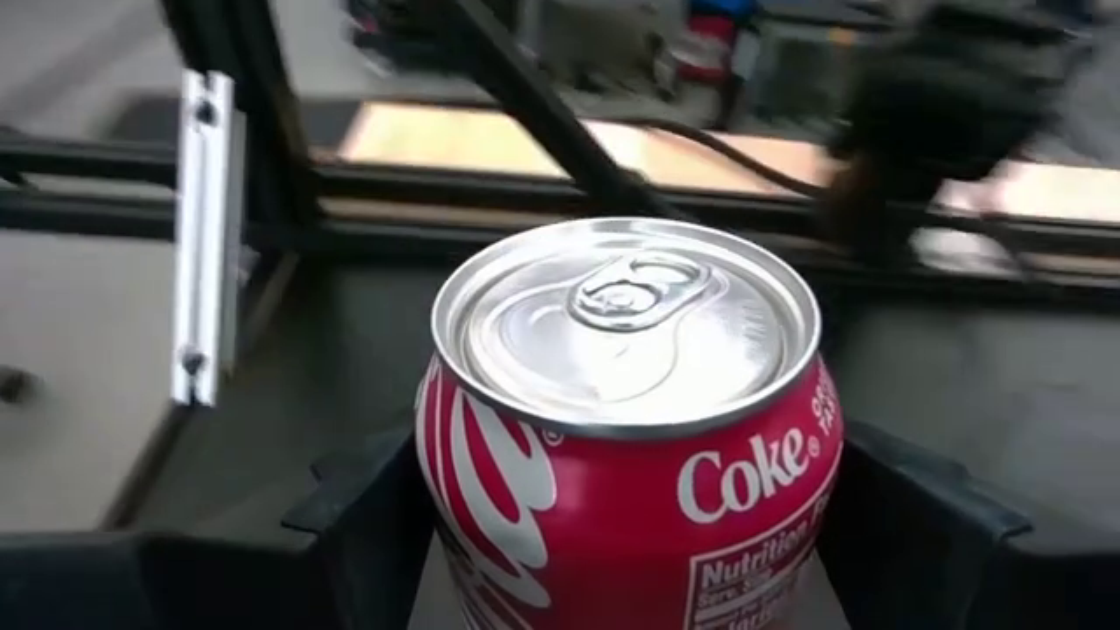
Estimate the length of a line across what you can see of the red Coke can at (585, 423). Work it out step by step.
Physical size ≈ 6.3 cm
Edges: (415, 423), (842, 423)
Apparent size = 842 - 415 = 427 px
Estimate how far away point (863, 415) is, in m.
0.310
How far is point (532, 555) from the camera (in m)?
0.075
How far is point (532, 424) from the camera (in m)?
0.073
